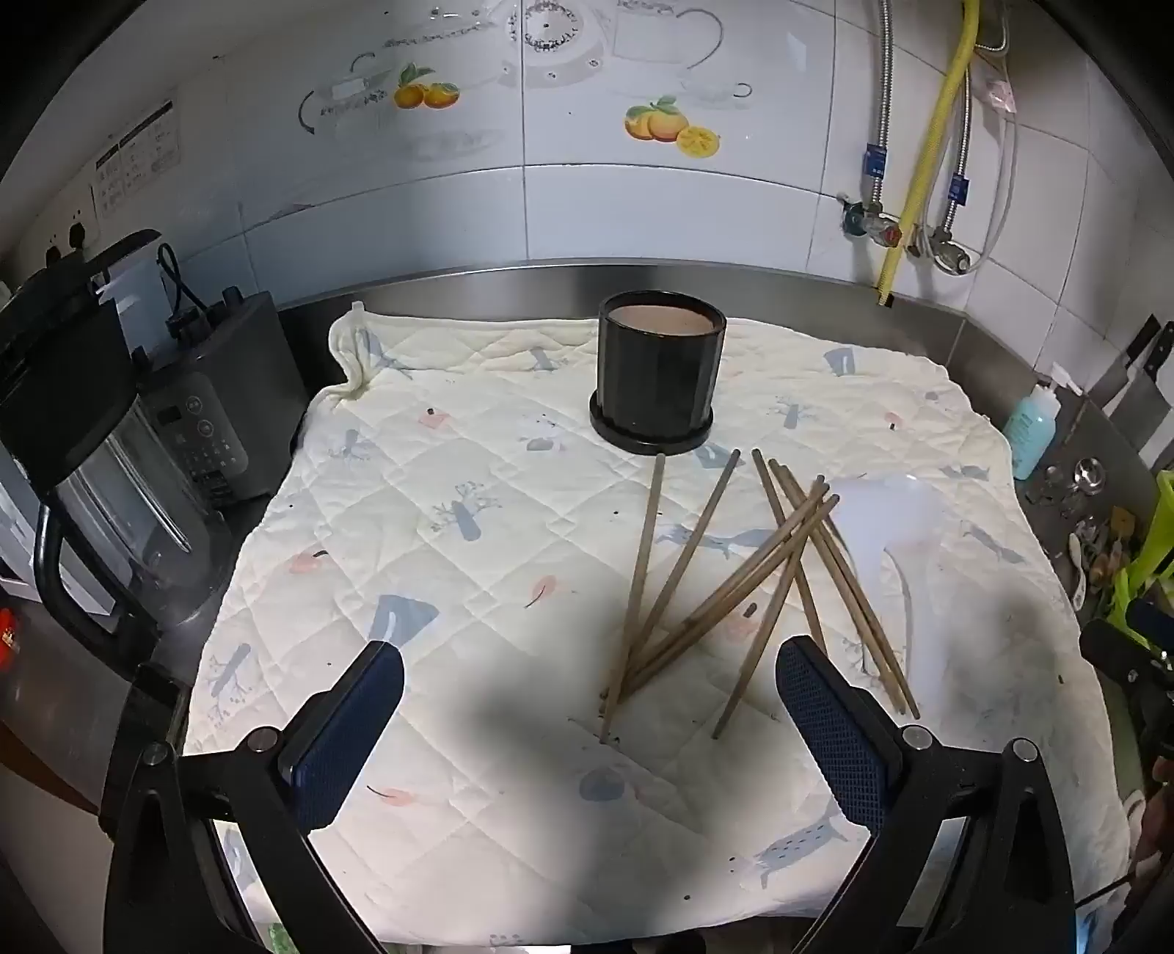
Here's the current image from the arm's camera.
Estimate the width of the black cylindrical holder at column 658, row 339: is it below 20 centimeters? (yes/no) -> Yes
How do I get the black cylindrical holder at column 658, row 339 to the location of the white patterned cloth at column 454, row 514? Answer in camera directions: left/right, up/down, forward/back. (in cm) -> Left: 15.1 centimeters; down: 12.5 centimeters; forward: 2.5 centimeters
